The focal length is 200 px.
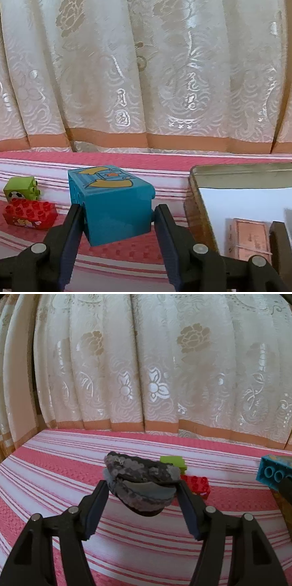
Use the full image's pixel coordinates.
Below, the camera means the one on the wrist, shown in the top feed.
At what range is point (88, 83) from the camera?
13.24 inches

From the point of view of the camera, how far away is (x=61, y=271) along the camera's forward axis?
0.061 m

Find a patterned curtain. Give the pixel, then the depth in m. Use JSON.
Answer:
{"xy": [116, 44], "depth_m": 0.289}

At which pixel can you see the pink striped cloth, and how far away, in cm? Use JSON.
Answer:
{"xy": [116, 277], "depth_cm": 15.7}

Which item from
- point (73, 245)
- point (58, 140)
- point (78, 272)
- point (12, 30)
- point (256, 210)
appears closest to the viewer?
point (73, 245)

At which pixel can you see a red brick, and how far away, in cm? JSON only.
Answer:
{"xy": [29, 214], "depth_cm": 19.4}

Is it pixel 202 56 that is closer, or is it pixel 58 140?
pixel 202 56

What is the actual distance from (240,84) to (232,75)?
2.1 cm

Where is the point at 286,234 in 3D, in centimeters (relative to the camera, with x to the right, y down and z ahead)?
(14.8, 8.6, 15.9)

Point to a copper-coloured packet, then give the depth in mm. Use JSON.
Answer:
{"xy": [248, 236], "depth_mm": 170}

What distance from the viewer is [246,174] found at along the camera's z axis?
0.834 ft

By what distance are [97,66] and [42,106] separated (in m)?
0.124

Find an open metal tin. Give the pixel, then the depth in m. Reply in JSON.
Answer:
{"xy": [195, 193], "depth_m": 0.200}

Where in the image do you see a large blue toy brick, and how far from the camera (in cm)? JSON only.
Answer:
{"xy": [114, 204], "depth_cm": 10.0}

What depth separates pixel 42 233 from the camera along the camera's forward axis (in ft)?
0.642

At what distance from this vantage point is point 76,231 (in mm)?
88

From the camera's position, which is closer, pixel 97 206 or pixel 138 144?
pixel 97 206

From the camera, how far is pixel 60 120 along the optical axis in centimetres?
36.0

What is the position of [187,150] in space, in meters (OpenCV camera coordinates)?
(0.081, 0.009, 0.390)

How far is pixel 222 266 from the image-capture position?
0.210 feet

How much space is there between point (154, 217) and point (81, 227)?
0.041m

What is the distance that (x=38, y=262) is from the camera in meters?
0.060

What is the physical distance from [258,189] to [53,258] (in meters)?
0.285
